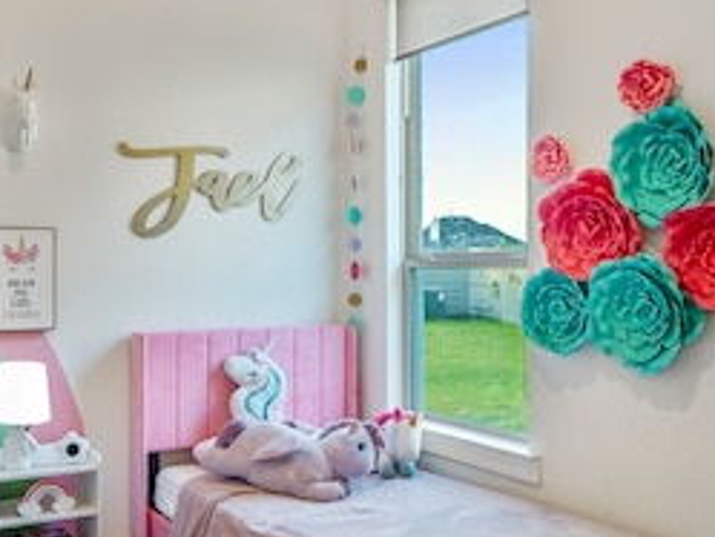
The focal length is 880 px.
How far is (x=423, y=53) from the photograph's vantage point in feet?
12.0

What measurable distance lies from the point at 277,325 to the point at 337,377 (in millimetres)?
349

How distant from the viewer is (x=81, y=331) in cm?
326

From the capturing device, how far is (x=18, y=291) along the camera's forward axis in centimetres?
310

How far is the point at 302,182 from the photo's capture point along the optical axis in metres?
3.81

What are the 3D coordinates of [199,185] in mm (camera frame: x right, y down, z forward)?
(-648, -335, 3519)

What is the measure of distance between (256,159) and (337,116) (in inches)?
17.9

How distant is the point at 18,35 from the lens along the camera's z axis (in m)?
3.15

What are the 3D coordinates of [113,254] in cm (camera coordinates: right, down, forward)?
(-95, -5, 333)

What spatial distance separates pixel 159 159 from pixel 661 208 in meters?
1.86

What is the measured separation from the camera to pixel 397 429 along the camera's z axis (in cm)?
326

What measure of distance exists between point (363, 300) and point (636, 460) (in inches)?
57.1

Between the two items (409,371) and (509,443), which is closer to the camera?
(509,443)

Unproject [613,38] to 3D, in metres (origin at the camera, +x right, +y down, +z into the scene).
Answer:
(0.77, -0.70, 2.81)

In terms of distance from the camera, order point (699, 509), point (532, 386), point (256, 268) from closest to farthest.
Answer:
point (699, 509)
point (532, 386)
point (256, 268)

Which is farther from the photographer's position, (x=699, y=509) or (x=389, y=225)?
(x=389, y=225)

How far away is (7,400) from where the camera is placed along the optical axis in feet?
9.30

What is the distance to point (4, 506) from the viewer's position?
9.79 feet

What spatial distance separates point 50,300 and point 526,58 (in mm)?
1910

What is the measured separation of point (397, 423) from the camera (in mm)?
3274

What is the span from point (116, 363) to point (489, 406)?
144cm

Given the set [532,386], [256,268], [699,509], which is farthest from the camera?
[256,268]

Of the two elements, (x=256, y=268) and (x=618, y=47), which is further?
(x=256, y=268)
